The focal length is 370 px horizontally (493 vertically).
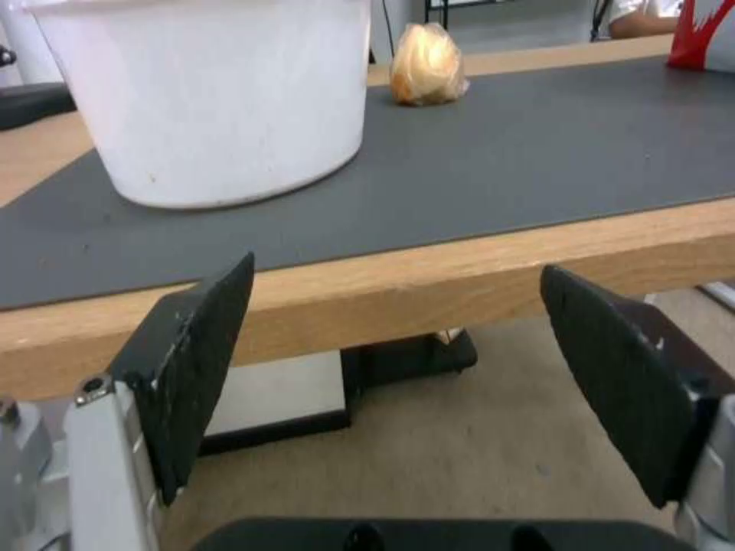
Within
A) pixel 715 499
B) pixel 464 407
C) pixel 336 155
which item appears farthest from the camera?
pixel 464 407

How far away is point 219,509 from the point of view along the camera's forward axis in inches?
36.69

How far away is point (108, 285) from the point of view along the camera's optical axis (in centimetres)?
17.2

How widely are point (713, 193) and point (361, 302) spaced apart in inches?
7.86

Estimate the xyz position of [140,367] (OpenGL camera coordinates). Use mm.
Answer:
(-48, -14, -77)

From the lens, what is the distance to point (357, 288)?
0.16 metres

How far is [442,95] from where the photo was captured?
389 mm

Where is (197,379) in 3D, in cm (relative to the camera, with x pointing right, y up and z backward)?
(-4.2, -1.9, -9.0)

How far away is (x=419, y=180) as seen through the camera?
0.24 meters

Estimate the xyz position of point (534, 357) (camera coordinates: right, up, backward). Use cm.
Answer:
(55.8, -20.7, -123.9)

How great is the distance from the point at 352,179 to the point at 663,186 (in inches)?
7.26

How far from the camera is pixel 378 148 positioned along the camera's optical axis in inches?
11.75

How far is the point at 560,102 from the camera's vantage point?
0.37 meters

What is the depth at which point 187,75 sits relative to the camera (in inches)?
7.24

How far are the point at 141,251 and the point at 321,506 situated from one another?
0.84m

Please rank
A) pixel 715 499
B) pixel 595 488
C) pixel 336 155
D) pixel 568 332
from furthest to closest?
pixel 595 488 > pixel 336 155 > pixel 568 332 > pixel 715 499

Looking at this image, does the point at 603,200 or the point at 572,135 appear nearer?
the point at 603,200

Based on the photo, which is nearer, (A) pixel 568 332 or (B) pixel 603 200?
(A) pixel 568 332

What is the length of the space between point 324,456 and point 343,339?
36.22 inches

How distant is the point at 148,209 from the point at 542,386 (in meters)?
1.17

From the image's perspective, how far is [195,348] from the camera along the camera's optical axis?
0.294 ft

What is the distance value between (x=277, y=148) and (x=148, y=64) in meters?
0.07

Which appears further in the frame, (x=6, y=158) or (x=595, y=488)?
(x=595, y=488)
